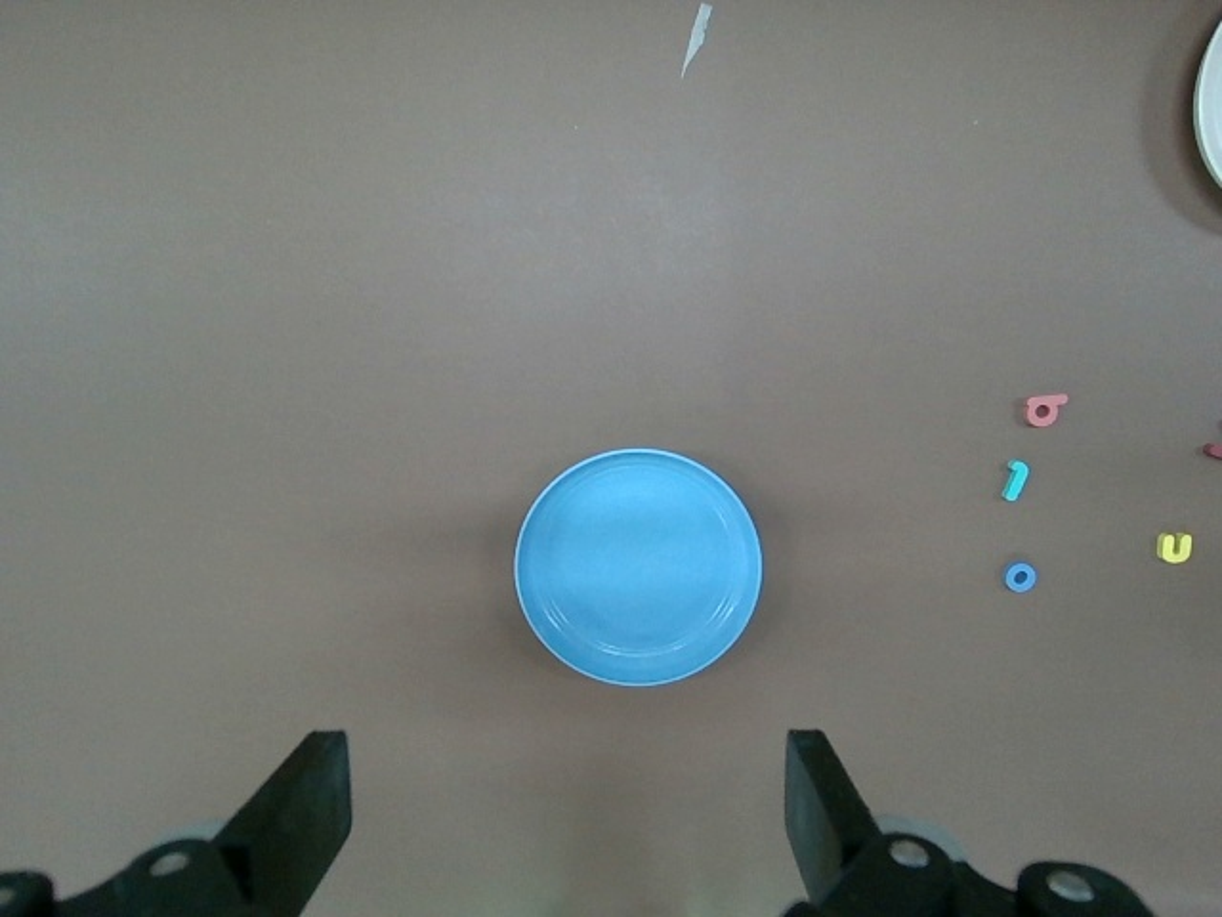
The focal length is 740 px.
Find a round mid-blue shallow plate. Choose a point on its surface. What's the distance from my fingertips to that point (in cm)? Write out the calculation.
Where the fingertips would meet: at (570, 746), depth ≈ 16.4 cm
Round mid-blue shallow plate: at (638, 564), depth ≈ 61.2 cm
Forward = object depth - fingertip depth = 61.2 - 16.4 = 44.8 cm
Right of the fingertips ≈ 2.8 cm
Down from the fingertips ≈ 1.8 cm
Straight-line distance = √(forward² + right² + down²) = √(44.8² + 2.8² + 1.8²) = 44.9 cm
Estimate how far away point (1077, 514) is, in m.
0.608
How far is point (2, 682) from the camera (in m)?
0.639
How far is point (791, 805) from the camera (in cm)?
15.6
